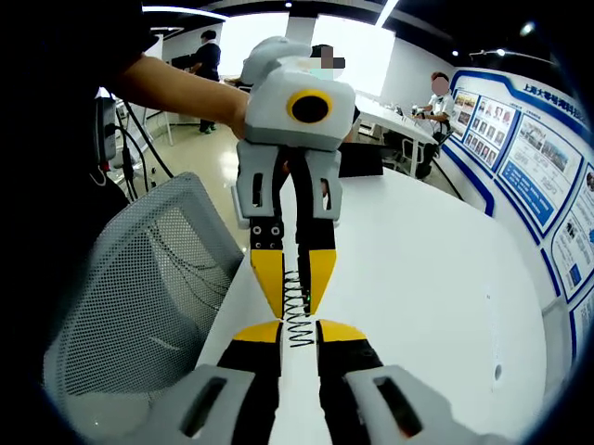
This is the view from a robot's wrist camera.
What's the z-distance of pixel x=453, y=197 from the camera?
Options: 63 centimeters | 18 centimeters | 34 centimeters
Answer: 63 centimeters
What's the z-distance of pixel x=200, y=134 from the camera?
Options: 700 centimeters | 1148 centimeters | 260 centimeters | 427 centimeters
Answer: 260 centimeters
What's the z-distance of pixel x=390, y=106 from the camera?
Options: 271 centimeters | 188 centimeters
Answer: 271 centimeters
